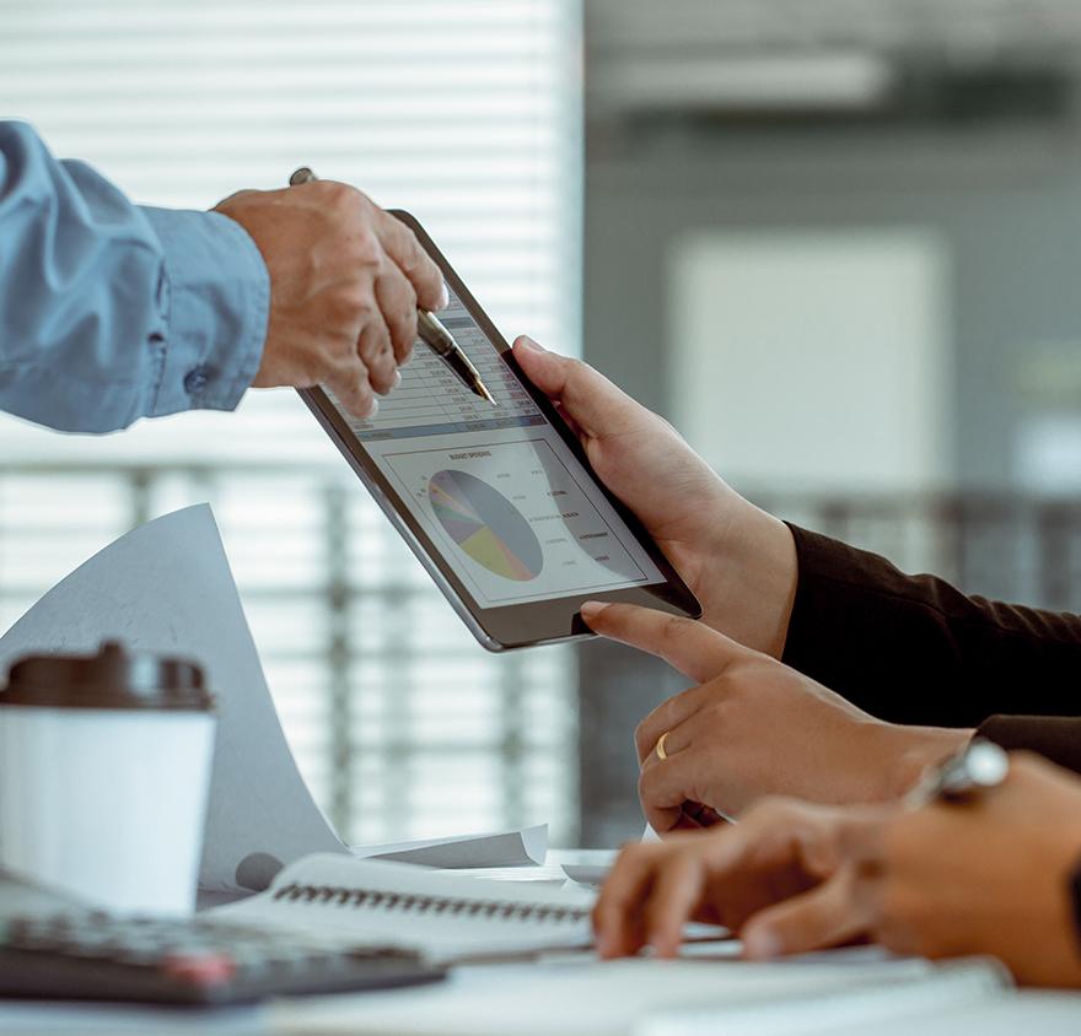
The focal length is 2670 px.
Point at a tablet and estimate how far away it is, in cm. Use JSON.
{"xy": [496, 492], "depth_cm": 116.9}
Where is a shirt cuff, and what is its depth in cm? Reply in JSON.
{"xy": [209, 309], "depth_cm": 104.5}
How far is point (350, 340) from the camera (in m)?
1.102
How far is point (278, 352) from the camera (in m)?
1.097
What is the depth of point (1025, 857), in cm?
76.2
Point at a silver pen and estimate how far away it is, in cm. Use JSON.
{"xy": [429, 328], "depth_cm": 118.7}
